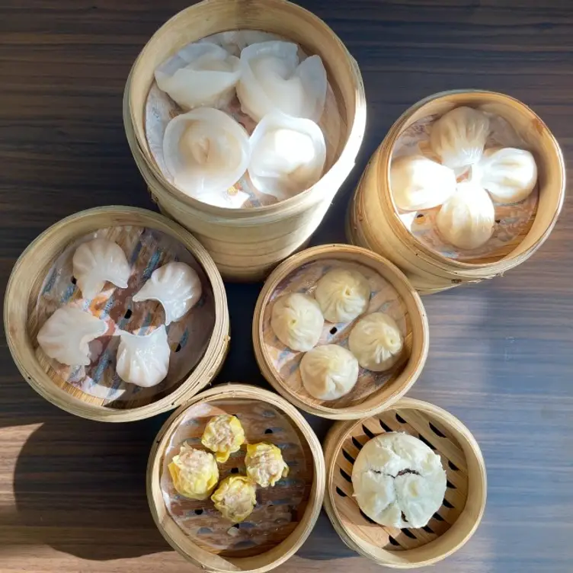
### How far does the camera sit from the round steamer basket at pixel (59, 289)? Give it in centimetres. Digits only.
68.2

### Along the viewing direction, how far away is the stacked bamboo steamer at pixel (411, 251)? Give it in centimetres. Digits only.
66.8

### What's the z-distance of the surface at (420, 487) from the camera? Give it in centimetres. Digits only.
71.2

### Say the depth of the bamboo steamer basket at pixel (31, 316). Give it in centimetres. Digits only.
67.0

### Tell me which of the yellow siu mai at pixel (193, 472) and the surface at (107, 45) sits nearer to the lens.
yellow siu mai at pixel (193, 472)

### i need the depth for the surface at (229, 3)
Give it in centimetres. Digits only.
62.2

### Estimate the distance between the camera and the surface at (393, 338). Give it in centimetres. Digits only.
70.9

